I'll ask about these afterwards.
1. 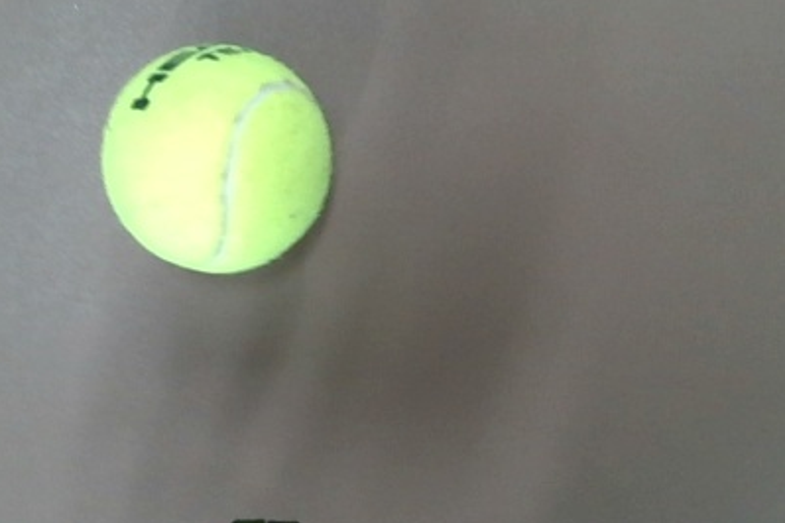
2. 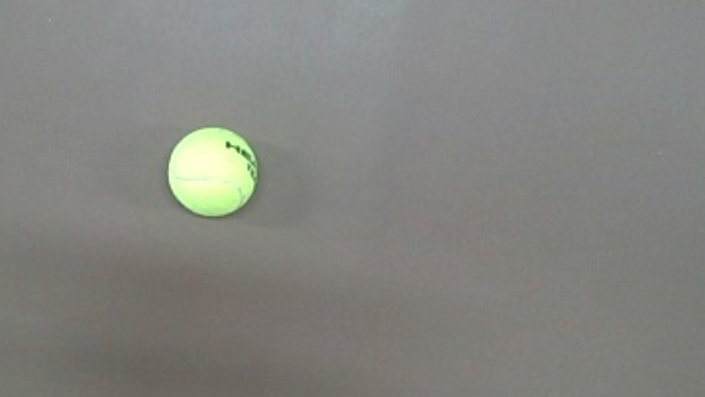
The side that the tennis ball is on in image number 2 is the left.
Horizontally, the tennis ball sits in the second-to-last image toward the left.
